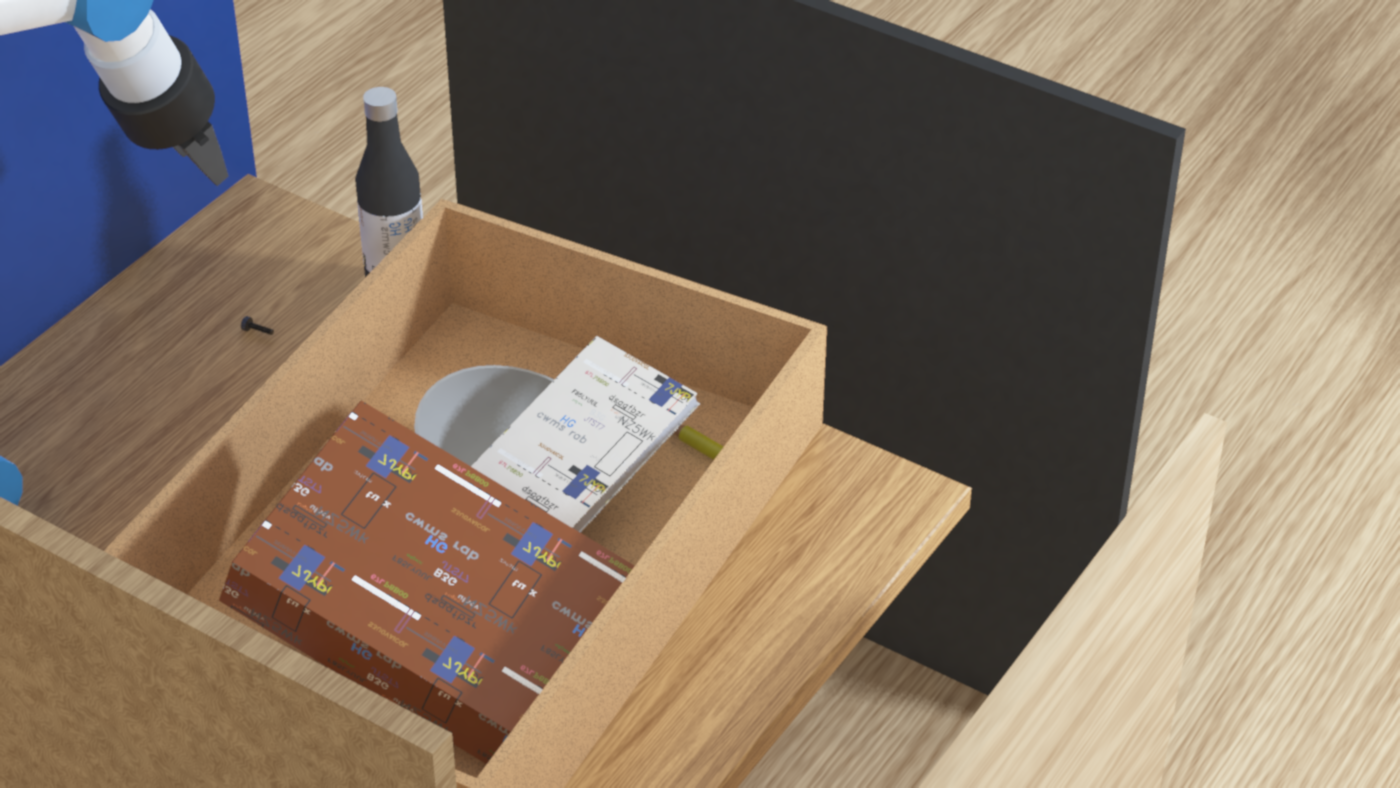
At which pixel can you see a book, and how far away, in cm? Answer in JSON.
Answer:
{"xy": [588, 433], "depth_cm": 234.0}

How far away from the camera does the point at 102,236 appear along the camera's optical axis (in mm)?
2588

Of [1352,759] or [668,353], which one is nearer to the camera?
[668,353]

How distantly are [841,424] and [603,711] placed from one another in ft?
2.92

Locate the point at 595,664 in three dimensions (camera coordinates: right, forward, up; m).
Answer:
(-0.083, 2.130, -0.214)

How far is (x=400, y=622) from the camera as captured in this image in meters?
2.14

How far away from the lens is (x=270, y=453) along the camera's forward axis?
2.36 meters

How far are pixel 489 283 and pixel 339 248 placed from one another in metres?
0.20

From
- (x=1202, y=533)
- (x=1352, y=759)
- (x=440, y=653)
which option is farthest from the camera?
(x=1352, y=759)

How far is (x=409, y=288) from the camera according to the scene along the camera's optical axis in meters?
2.50

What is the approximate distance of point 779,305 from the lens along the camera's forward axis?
2.96 meters

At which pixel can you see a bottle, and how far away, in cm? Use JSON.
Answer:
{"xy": [385, 181], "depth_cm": 249.4}

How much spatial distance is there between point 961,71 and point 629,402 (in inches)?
20.53

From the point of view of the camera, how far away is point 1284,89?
4044mm

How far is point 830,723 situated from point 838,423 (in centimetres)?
36.0

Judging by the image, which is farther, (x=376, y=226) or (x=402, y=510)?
(x=376, y=226)

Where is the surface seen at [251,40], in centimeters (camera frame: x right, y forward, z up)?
(-68.8, 412.9, 54.2)

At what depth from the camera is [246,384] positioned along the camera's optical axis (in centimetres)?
251.2

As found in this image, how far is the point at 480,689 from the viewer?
2.13 metres
